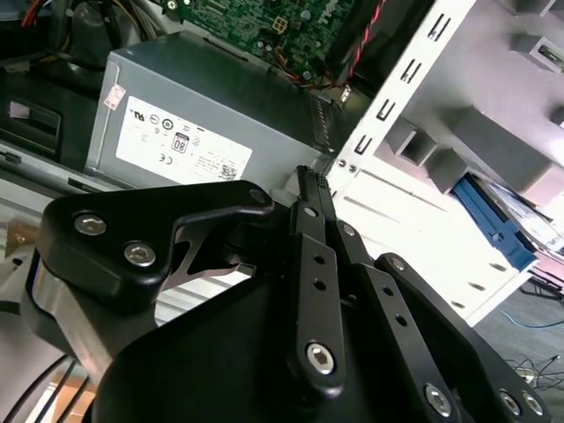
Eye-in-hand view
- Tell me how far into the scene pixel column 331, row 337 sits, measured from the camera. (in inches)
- 2.7 in
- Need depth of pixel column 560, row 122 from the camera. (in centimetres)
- 33.9 cm
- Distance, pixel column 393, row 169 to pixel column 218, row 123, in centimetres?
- 24.5 cm
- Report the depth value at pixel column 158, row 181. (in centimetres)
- 22.8 cm
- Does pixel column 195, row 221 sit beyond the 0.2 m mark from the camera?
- no
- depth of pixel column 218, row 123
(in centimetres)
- 20.7 cm
